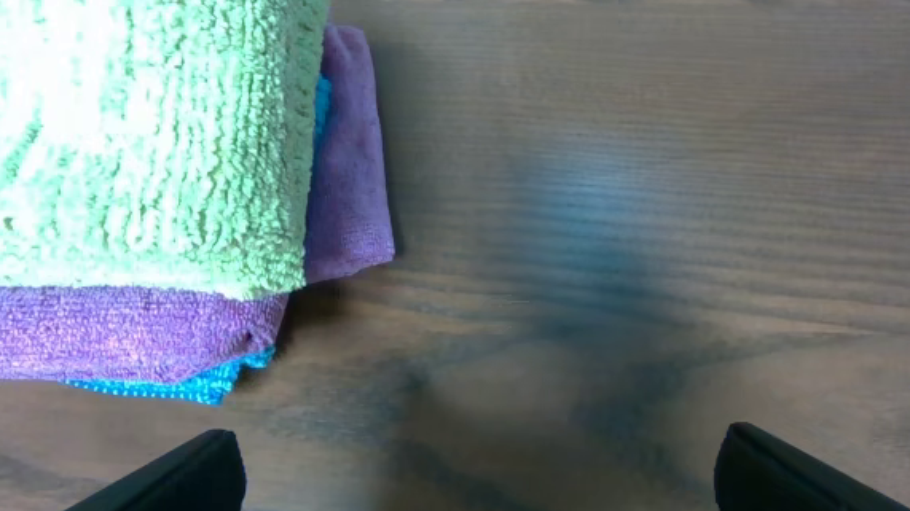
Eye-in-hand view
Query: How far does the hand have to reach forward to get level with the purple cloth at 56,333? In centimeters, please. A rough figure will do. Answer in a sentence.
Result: Ignoring sideways offset, the purple cloth at 56,333 is ahead of the fingertips along the approach axis by 3 centimeters.
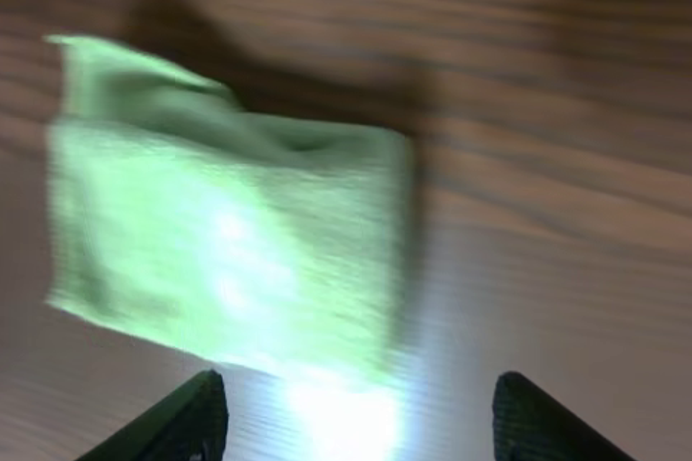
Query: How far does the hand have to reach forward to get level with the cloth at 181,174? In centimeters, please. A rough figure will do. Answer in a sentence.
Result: Ignoring sideways offset, the cloth at 181,174 is ahead of the fingertips along the approach axis by 9 centimeters.
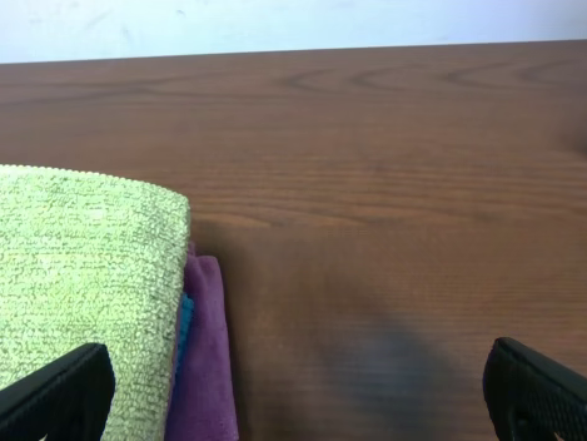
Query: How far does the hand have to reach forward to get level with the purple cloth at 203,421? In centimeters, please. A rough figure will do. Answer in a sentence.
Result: Ignoring sideways offset, the purple cloth at 203,421 is ahead of the fingertips along the approach axis by 6 centimeters.
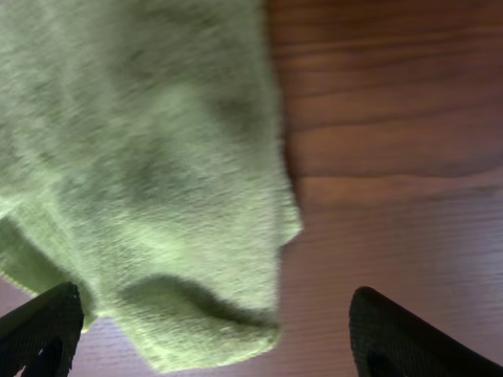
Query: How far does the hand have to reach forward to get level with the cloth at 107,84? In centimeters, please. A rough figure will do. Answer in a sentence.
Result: Ignoring sideways offset, the cloth at 107,84 is ahead of the fingertips along the approach axis by 4 centimeters.
